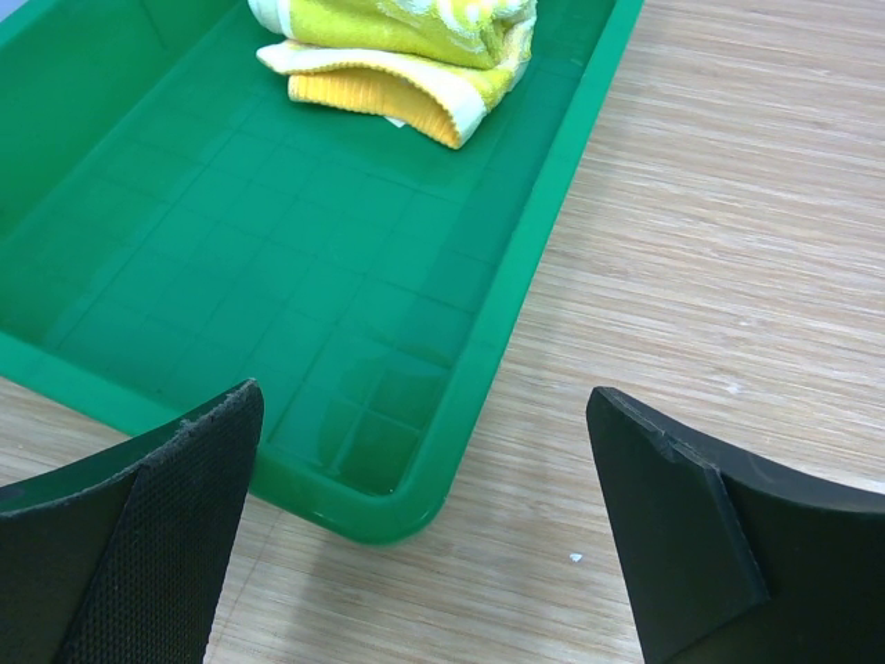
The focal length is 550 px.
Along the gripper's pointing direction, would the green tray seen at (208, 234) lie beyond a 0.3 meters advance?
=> No.
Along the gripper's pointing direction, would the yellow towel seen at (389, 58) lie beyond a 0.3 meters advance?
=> No.
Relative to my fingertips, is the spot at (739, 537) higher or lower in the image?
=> The spot at (739, 537) is lower in the image.
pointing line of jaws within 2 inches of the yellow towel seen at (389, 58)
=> Yes.
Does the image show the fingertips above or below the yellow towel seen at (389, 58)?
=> The fingertips appear below the yellow towel seen at (389, 58) in the image.
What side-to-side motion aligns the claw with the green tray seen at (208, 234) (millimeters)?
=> For the green tray seen at (208, 234): 104 millimeters to the left.
